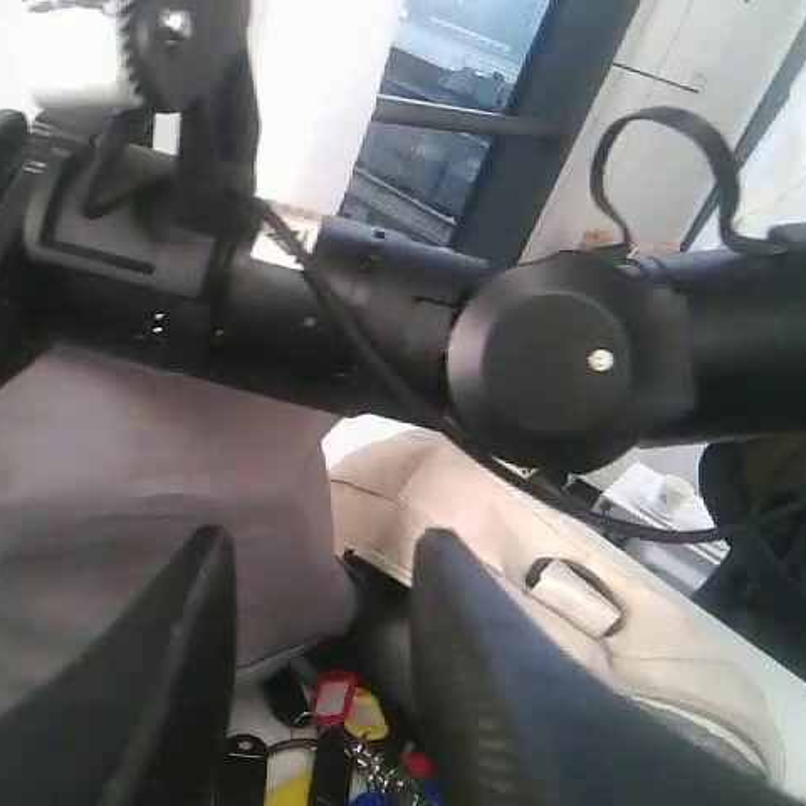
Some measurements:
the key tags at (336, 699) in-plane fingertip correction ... 0.9 centimeters to the right, then 22.8 centimeters down.
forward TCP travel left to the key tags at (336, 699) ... 22.7 centimeters.
